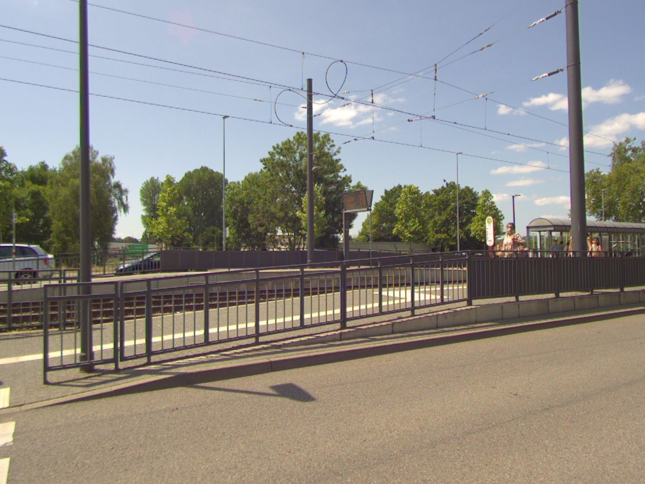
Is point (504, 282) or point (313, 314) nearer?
point (313, 314)

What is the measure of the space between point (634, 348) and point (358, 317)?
12.6 feet

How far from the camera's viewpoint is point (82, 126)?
486 centimetres

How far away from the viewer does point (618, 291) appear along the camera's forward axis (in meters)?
11.4

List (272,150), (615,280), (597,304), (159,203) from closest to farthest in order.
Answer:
(597,304) < (615,280) < (159,203) < (272,150)

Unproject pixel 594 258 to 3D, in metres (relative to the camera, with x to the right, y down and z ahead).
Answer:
(6.29, 0.37, 11.06)

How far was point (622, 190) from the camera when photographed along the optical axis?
7026 centimetres

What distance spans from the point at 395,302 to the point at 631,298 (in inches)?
300

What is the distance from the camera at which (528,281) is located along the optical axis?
31.2 feet

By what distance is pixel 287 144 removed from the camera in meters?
60.6

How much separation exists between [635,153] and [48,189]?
83049 mm

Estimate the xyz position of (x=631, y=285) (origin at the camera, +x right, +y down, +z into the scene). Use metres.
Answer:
(7.75, 1.05, 12.03)

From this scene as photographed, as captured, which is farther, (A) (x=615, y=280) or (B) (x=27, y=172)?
(B) (x=27, y=172)

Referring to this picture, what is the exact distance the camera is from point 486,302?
8455 millimetres

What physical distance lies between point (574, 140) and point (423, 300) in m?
6.61

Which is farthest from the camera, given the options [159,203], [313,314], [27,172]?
[27,172]

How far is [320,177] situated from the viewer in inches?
2294

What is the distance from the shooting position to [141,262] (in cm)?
1721

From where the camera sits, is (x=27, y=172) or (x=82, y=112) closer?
(x=82, y=112)

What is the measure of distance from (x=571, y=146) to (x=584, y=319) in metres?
4.36

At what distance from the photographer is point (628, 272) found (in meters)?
12.1

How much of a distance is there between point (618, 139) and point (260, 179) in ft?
176

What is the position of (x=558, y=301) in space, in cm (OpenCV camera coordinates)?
(491, 120, 990)
